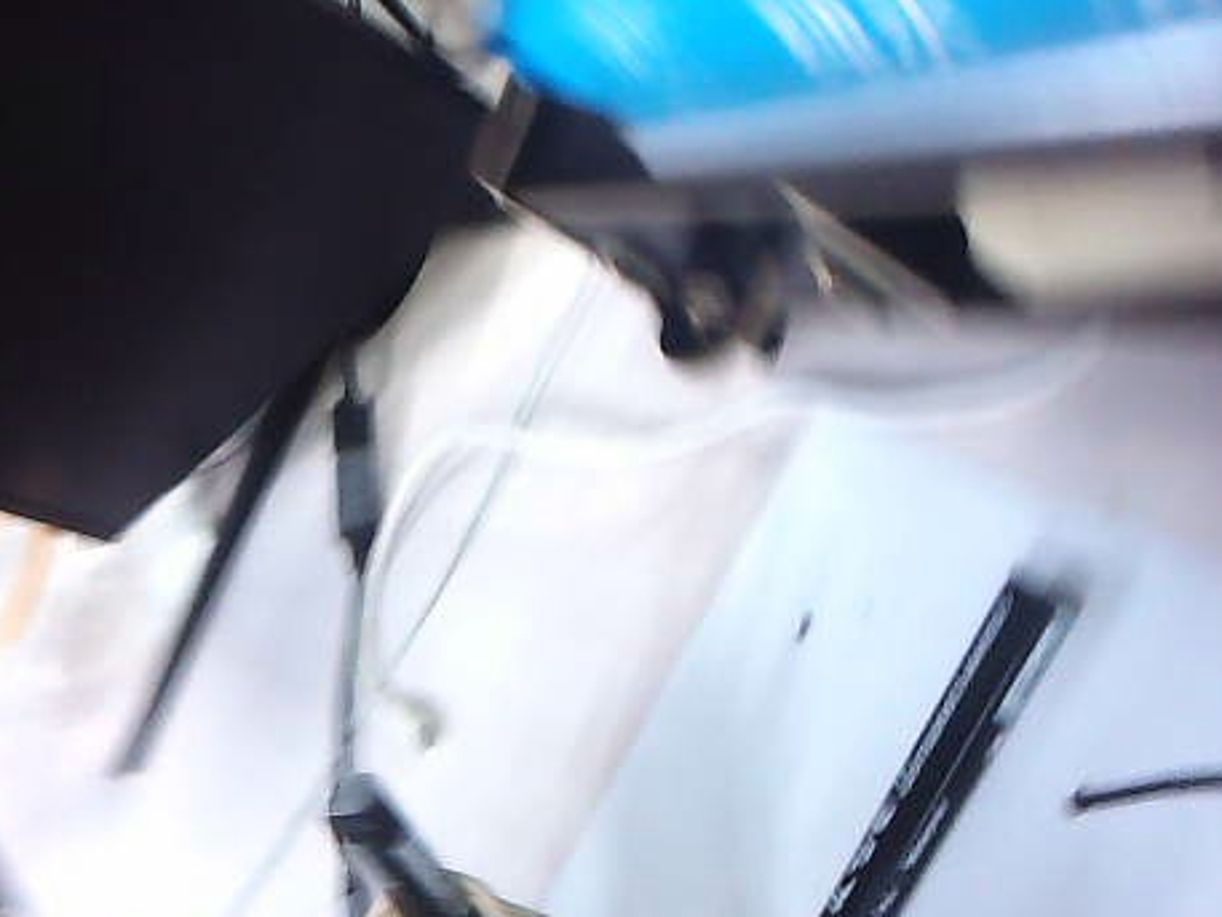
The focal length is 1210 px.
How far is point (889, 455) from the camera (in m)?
0.355
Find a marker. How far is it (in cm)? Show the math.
Position in the image: (913, 830)
Edges: (878, 815), (936, 847)
Size in pixels = sqrt((936 - 878)**2 + (847 - 815)**2) = 66 px
True size ~ 1.5 cm
Depth = focal length * true size / size in pixels = 1210 * 1.5 / 66 = 27.5 cm
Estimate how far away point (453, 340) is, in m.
0.577
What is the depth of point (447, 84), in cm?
45.1
